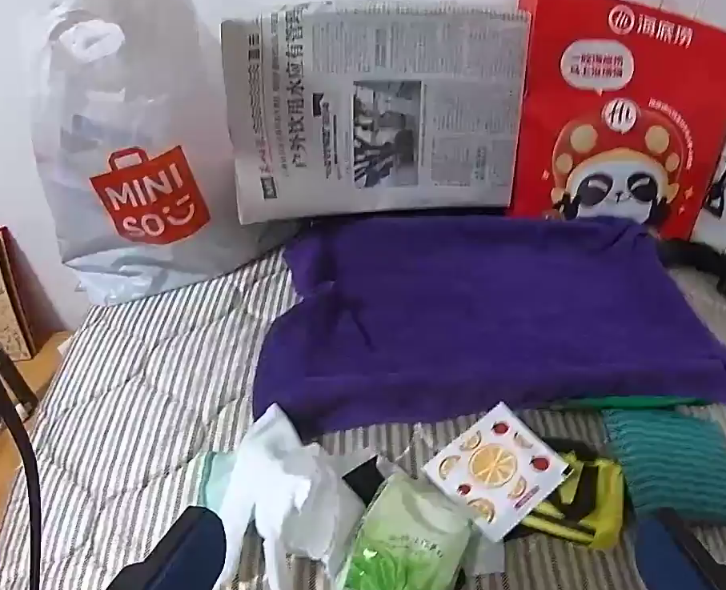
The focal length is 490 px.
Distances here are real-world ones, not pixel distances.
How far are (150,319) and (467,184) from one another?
328 mm

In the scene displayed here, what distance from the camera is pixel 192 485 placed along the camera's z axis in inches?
11.78

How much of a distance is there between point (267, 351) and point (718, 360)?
342 millimetres

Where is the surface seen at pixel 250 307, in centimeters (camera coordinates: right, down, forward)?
(-10.3, 1.0, 44.1)

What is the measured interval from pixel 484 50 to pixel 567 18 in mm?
83

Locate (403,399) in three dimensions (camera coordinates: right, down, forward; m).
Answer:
(0.026, 0.069, 0.319)

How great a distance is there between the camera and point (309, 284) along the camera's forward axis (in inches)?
15.70

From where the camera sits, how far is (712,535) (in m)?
0.23

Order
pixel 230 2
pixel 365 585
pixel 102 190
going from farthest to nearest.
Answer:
pixel 230 2, pixel 102 190, pixel 365 585

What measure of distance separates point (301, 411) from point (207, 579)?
0.23m

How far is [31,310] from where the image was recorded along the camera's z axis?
67.9 cm

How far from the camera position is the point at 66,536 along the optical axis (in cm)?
26.7

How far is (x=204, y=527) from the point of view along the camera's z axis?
0.09 meters

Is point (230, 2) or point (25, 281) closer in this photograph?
point (230, 2)

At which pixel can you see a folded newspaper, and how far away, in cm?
(375, 110), 42.8 cm

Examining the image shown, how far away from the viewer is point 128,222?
394 millimetres

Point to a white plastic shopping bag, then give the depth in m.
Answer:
[120,136], 0.331 m

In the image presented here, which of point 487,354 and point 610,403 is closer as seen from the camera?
point 610,403

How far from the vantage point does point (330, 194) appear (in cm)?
44.7
